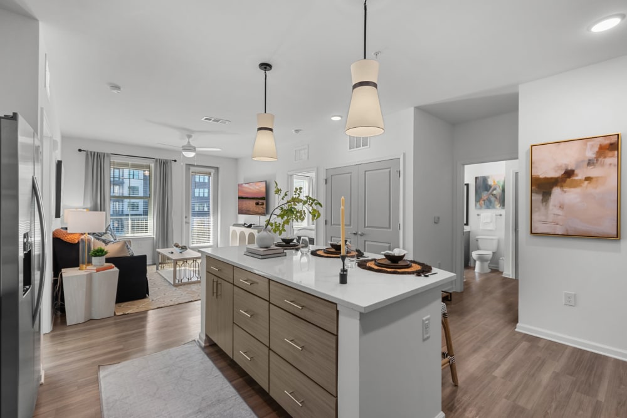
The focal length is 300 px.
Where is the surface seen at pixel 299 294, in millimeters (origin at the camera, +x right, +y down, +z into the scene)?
(-74, 449, 1583)

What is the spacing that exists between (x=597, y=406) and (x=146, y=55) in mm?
4215

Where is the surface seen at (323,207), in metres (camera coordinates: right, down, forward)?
(0.17, -0.02, 5.09)

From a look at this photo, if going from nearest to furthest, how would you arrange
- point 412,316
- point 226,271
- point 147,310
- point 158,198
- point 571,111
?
point 412,316 < point 226,271 < point 571,111 < point 147,310 < point 158,198

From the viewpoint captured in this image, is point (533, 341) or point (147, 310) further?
point (147, 310)

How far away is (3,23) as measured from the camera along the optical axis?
79.9 inches

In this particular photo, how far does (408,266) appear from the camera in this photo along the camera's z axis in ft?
6.14

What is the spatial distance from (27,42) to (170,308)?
2894 millimetres

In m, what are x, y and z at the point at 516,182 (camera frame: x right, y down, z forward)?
(3.74, -0.48, 5.57)

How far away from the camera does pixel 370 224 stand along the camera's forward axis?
4363mm

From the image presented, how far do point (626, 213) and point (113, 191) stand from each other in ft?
25.4

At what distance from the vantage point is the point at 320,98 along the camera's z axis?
11.9ft

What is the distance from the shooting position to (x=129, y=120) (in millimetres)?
4559

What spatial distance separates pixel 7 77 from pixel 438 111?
13.8ft

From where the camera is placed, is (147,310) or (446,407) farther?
(147,310)

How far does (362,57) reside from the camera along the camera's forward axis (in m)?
2.60

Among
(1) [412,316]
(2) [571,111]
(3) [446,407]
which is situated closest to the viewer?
(1) [412,316]

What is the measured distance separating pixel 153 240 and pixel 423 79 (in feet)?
20.2

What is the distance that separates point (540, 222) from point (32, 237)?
13.1 ft

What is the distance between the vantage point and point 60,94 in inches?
139

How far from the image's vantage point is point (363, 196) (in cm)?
444

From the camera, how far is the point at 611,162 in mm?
2592

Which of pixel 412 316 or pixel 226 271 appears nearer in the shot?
pixel 412 316
